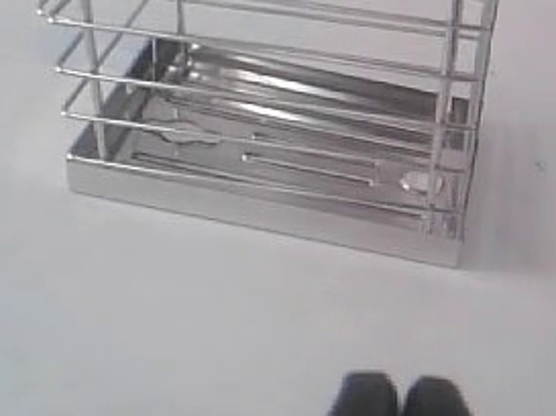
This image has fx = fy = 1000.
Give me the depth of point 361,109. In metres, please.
0.437 m.
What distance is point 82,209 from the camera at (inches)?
15.2 in.
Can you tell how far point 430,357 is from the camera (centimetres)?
33.2 cm.
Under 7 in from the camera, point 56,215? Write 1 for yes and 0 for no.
0
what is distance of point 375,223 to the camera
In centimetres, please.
37.1 cm.
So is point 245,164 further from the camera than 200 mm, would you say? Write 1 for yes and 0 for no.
1
